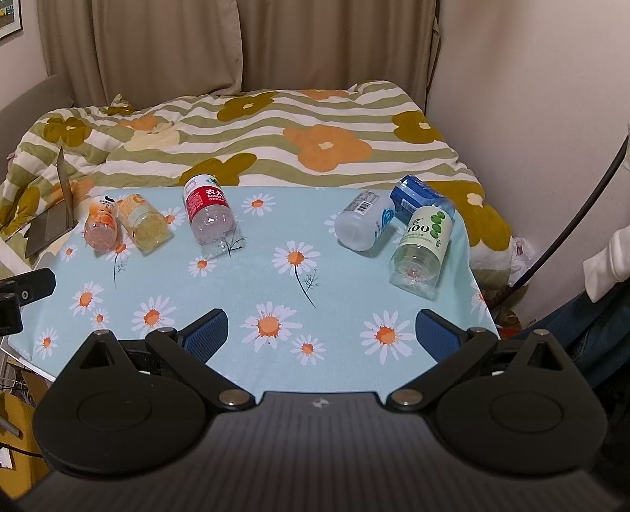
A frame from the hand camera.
| pixel of the daisy tablecloth | column 275, row 284 |
| red-label cup (x, y) | column 208, row 215 |
